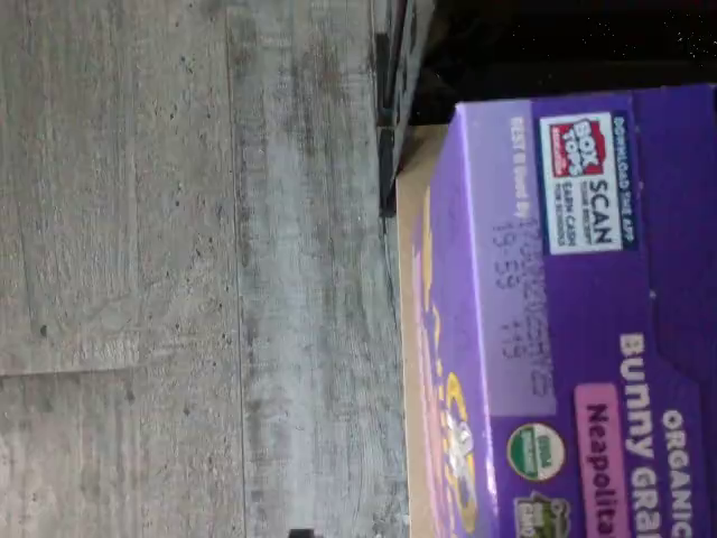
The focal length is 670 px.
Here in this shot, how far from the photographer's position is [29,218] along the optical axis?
0.391 meters

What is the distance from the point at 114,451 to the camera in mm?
381

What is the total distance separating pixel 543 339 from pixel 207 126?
322mm

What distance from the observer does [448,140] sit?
0.141m

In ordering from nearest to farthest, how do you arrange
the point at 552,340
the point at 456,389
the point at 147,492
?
the point at 552,340 < the point at 456,389 < the point at 147,492

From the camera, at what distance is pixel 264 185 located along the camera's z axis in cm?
39.7

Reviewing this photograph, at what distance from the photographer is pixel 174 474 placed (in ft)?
1.249

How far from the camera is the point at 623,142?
121 mm

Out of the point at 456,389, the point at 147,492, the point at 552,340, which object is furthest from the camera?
the point at 147,492

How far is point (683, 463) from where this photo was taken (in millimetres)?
117

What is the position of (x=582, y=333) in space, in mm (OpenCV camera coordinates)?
(38, 9, 119)

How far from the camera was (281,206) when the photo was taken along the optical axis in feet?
1.301

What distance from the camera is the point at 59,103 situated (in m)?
0.396

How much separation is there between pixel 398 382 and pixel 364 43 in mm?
203

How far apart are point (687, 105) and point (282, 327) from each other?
294mm

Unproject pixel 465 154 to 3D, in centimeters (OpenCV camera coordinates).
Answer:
(1.8, -2.3, 12.4)

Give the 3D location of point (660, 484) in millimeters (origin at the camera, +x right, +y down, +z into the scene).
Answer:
(50, 35, 117)

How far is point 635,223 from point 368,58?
0.314m

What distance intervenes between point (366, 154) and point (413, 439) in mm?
174

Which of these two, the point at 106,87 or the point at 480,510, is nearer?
the point at 480,510

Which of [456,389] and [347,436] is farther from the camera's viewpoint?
[347,436]

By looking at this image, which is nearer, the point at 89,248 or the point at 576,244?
the point at 576,244

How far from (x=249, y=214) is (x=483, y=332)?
0.962 feet
